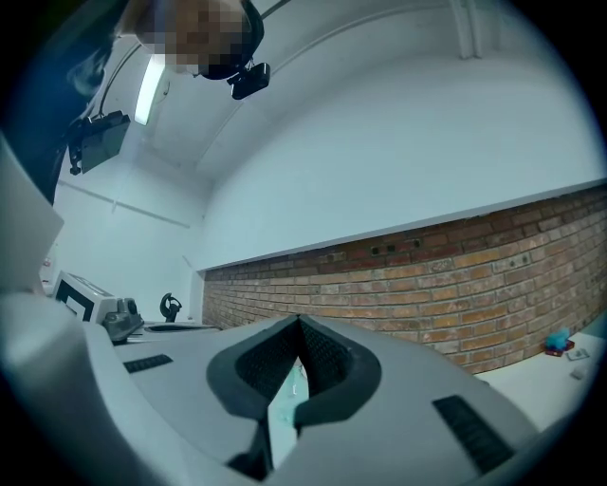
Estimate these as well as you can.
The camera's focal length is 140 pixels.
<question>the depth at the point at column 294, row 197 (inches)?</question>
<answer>34.7</answer>
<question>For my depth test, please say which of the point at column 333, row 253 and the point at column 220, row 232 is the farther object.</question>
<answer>point at column 220, row 232</answer>
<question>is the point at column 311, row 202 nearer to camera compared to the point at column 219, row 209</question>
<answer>yes</answer>
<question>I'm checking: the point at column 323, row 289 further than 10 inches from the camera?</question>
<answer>yes</answer>
